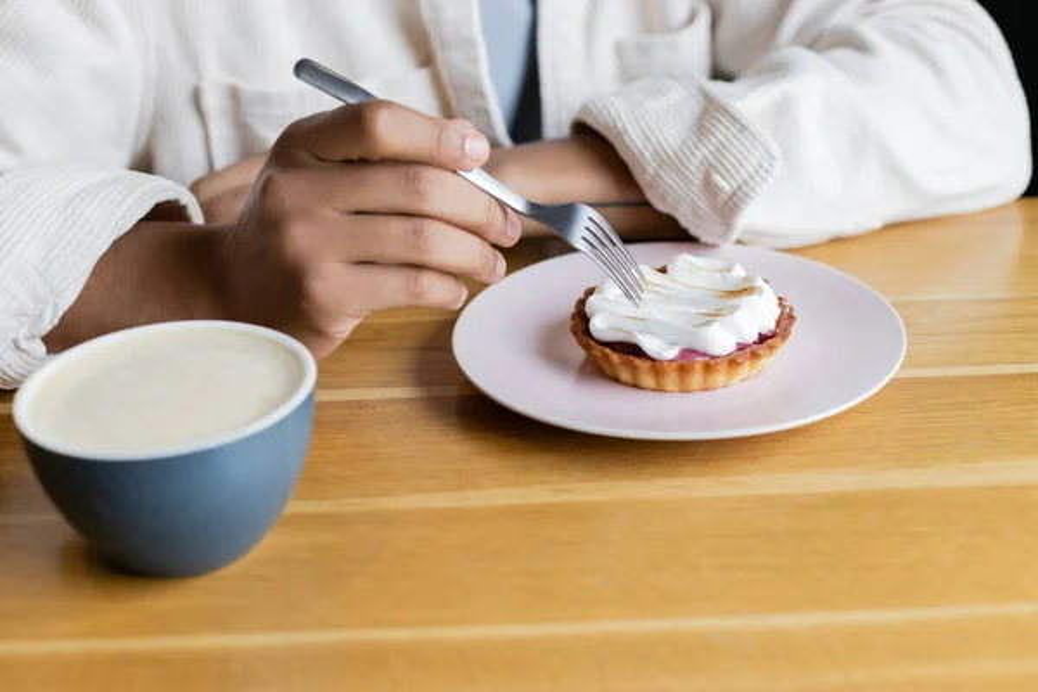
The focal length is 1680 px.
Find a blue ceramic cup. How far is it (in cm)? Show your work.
Location: (177, 478)
Edges: (42, 481), (308, 447)
Size in the image = sqrt((308 - 42)**2 + (481 - 447)**2) = 268 px
Physical size ~ 8.8 cm
Depth = focal length * physical size / size in the image = 1680 * 8.8 / 268 = 55.2 cm
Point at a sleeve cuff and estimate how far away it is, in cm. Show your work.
Location: (687, 153)
Edges: (611, 94), (753, 201)
Size in the image = sqrt((753 - 611)**2 + (201 - 94)**2) = 178 px
Physical size ~ 8.5 cm
Depth = focal length * physical size / size in the image = 1680 * 8.5 / 178 = 80.2 cm
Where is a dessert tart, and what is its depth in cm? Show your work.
Location: (684, 327)
Edges: (573, 334), (794, 319)
Size in the image = sqrt((794 - 573)**2 + (334 - 319)**2) = 222 px
Physical size ~ 9.0 cm
Depth = focal length * physical size / size in the image = 1680 * 9.0 / 222 = 68.1 cm
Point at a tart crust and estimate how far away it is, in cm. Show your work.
Location: (677, 367)
Edges: (589, 357), (772, 358)
Size in the image = sqrt((772 - 589)**2 + (358 - 357)**2) = 183 px
Physical size ~ 7.3 cm
Depth = focal length * physical size / size in the image = 1680 * 7.3 / 183 = 67.0 cm
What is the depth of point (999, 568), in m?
0.567
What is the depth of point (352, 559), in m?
0.586
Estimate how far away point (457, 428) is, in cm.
66.4
